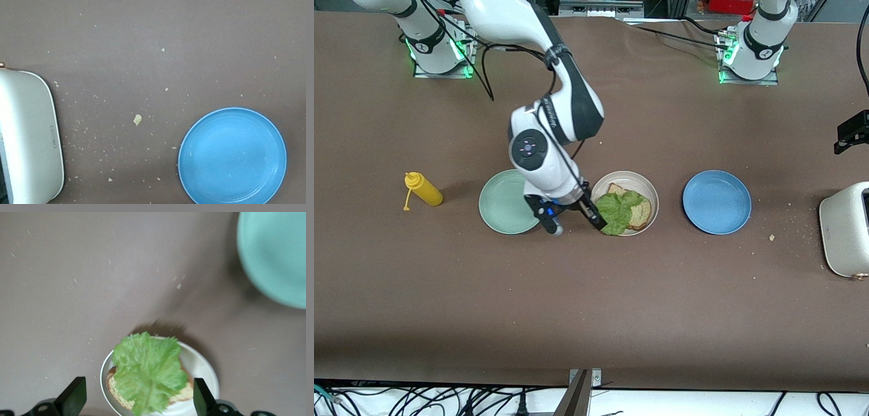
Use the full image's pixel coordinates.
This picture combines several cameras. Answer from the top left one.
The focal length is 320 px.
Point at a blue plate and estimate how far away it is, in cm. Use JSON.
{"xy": [232, 160], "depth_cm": 59.6}
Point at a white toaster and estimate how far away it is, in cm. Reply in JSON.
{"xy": [7, 141], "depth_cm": 41.3}
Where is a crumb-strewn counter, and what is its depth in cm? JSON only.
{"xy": [155, 25], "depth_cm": 56.4}
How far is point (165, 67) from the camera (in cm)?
57.4
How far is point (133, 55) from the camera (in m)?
0.568
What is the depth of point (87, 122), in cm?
57.7
